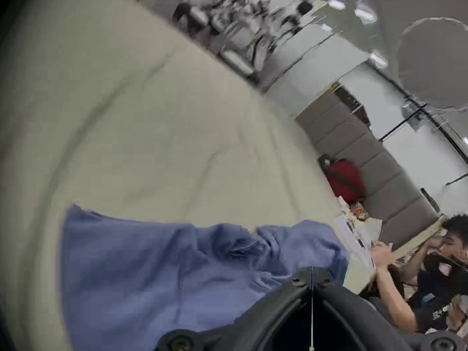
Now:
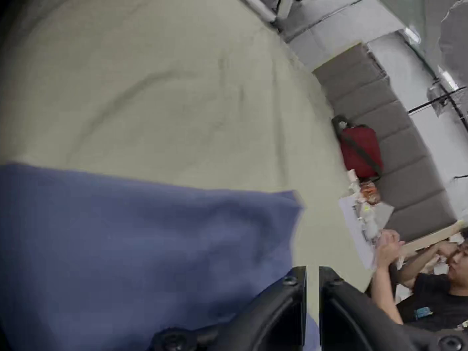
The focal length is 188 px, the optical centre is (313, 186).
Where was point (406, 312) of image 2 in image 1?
[415, 304]
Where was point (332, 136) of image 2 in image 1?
[320, 173]
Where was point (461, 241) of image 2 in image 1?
[445, 233]
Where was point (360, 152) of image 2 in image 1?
[344, 182]
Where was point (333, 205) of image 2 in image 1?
[330, 222]
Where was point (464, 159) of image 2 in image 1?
[450, 164]
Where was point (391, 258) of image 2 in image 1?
[389, 260]
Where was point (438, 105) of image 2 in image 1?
[414, 121]
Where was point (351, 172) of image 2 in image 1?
[340, 198]
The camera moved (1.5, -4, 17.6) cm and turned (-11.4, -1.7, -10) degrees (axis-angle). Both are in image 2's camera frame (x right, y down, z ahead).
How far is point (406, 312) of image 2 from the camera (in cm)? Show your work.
In image 1: (415, 304)
Lens distortion: too large to triangulate
Estimated depth ≈ 58.7 cm
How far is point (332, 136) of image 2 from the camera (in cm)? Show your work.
In image 1: (320, 173)
Lens distortion: small
With the camera's turn undone = (320, 173) rotated by (11.4, 1.7, 10) degrees = (331, 136)
Disparity in x = 331 - 332 = -1 px, too small to triangulate
Estimated depth ≈ 73.4 cm
